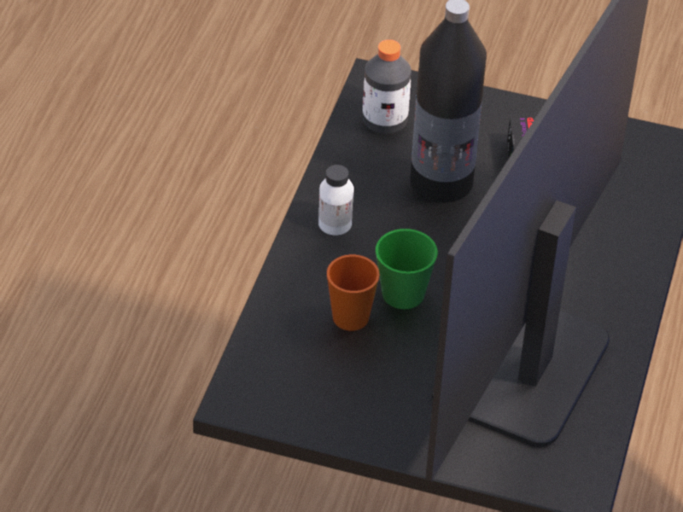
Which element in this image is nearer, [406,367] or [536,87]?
[406,367]

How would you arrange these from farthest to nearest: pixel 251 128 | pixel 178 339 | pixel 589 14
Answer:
pixel 589 14 > pixel 251 128 > pixel 178 339

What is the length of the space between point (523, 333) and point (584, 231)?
0.720 ft

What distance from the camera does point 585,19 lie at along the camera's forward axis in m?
4.61

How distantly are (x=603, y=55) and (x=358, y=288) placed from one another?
478 millimetres

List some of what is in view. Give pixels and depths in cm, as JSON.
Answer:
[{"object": "bottle", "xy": [448, 107], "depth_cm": 275.6}, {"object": "monitor", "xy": [532, 255], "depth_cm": 248.1}]

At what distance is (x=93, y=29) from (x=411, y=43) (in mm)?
688

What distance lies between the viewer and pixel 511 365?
2.67m

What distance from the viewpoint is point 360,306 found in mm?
2673

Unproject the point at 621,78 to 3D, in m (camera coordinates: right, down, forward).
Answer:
(0.349, -0.220, 2.605)

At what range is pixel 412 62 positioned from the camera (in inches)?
176.78

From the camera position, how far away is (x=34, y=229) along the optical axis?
410.7 centimetres

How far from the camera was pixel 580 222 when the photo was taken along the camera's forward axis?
2.68 meters

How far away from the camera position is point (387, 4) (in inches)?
182.03

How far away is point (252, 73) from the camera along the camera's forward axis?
4.45 metres

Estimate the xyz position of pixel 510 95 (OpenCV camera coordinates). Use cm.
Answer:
(24.6, -23.4, 304.1)

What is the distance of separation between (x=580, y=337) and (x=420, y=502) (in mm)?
1037
